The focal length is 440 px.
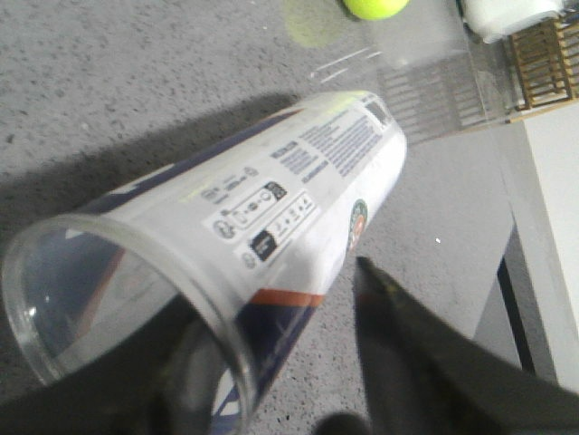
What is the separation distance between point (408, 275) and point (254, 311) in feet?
1.05

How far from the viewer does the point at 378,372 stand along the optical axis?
9.7 cm

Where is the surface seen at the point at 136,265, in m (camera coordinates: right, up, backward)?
(-0.051, -0.023, -0.149)

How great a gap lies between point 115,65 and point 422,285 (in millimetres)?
337

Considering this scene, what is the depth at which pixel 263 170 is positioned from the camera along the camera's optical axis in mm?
144

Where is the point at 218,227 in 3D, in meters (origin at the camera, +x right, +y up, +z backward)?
(-0.018, -0.008, -0.114)

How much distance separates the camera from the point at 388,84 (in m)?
0.46

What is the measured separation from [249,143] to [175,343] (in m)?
0.09

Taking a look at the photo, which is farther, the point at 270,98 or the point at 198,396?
the point at 270,98

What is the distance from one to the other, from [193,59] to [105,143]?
77mm

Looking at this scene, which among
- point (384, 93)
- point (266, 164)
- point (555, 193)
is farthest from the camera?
point (555, 193)

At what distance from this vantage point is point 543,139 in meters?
1.29

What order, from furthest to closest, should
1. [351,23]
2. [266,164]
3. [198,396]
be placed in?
1. [351,23]
2. [266,164]
3. [198,396]

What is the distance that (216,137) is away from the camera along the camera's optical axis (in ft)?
0.78

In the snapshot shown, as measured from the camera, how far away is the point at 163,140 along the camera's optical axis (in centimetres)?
20.8

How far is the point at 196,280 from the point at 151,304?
5.8cm

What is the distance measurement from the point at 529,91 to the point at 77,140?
1282 mm

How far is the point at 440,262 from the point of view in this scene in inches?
18.92

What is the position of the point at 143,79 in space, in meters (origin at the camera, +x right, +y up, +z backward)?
(-0.068, 0.055, -0.207)

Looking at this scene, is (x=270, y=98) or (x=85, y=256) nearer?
(x=85, y=256)

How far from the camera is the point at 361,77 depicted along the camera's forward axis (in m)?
0.41

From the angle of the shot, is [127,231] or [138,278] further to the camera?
[138,278]

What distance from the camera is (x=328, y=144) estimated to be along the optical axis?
184 millimetres
